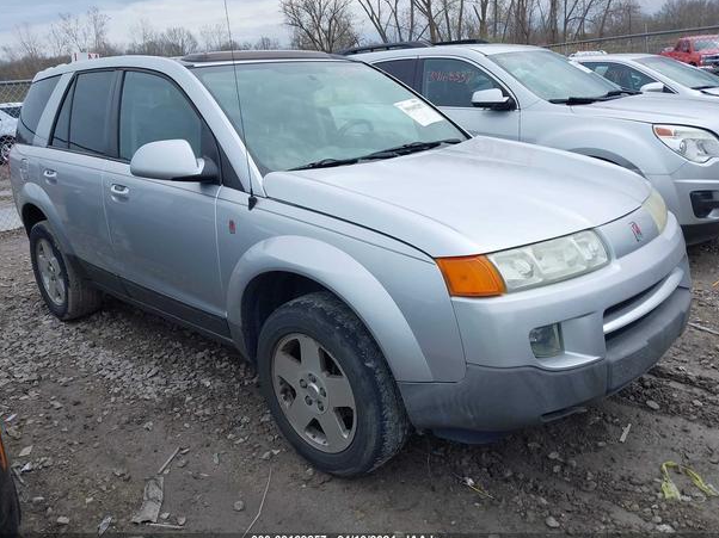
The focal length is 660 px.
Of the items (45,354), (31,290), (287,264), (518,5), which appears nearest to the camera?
(287,264)

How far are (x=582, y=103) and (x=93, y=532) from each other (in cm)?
491

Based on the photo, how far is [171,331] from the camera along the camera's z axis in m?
4.50

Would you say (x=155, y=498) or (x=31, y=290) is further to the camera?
(x=31, y=290)

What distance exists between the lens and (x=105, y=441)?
3.27 meters

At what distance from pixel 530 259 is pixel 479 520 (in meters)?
1.04

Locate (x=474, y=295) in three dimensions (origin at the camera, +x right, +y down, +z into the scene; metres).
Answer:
(0.39, 0.09, 2.21)

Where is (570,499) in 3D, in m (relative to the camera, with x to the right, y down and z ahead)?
(0.83, 0.91, 2.60)

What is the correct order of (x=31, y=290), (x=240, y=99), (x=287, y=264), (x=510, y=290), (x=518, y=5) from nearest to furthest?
(x=510, y=290), (x=287, y=264), (x=240, y=99), (x=31, y=290), (x=518, y=5)

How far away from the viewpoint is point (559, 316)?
2.23m

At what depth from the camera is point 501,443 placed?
299 cm

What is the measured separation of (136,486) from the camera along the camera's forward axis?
9.55 feet

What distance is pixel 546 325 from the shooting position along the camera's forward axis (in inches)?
87.2

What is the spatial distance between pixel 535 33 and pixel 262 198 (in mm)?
42533

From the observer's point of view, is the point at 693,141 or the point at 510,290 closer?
the point at 510,290

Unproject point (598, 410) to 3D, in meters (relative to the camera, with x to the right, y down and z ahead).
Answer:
(1.15, 0.68, 3.17)

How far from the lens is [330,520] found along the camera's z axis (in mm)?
2595

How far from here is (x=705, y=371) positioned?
136 inches

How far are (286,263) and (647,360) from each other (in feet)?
4.78

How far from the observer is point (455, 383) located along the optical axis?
2.29 m

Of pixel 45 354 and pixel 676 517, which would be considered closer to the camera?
pixel 676 517

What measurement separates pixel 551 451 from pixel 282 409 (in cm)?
120

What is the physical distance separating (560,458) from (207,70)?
2509 mm
